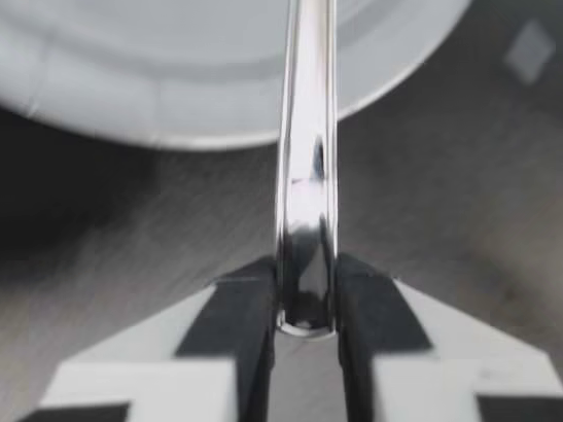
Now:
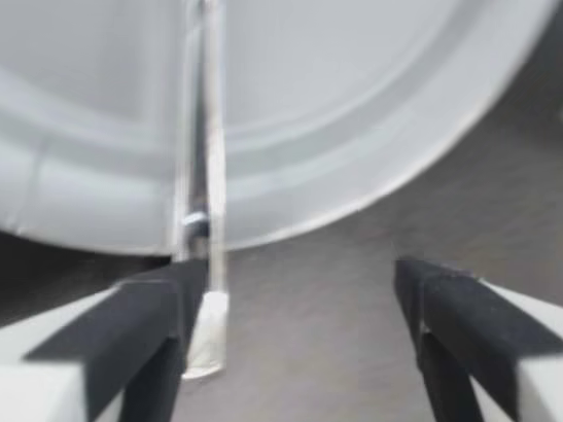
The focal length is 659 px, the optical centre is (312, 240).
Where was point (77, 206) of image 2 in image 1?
[87, 94]
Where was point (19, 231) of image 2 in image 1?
[35, 111]
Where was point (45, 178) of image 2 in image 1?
[59, 66]
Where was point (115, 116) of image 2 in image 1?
[120, 21]
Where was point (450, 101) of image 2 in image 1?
[413, 33]
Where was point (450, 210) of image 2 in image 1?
[410, 137]
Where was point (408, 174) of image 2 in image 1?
[377, 94]
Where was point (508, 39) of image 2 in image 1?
out of view
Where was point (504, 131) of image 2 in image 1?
[457, 69]
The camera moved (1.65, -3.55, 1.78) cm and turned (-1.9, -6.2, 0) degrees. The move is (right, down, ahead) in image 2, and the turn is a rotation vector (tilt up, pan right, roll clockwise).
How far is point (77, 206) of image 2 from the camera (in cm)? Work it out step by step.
Match in image 1: (87, 94)
Lens distortion: small
Corrected for the turn = (87, 94) rotated by (1.9, 6.2, 0) degrees = (163, 76)
Shift in y = 76 - 206 = -130 px
Pixels from centre = 76 - 240 = -164 px
Depth = (focal length * move down - pixels from centre * move ahead) / shift = (659 * (-3.55) - (-164) * 1.78) / (-130) = (-2339.45 - (-291.92)) / (-130) = -2047.53 / (-130) = 15.8 cm
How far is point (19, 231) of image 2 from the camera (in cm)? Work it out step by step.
Match in image 1: (35, 111)
Lens distortion: small
Corrected for the turn = (35, 111) rotated by (1.9, 6.2, 0) degrees = (114, 94)
Shift in y = 94 - 231 = -137 px
Pixels from centre = 94 - 240 = -146 px
Depth = (focal length * move down - pixels from centre * move ahead) / shift = (659 * (-3.55) - (-146) * 1.78) / (-137) = (-2339.45 - (-259.88)) / (-137) = -2079.57 / (-137) = 15.2 cm
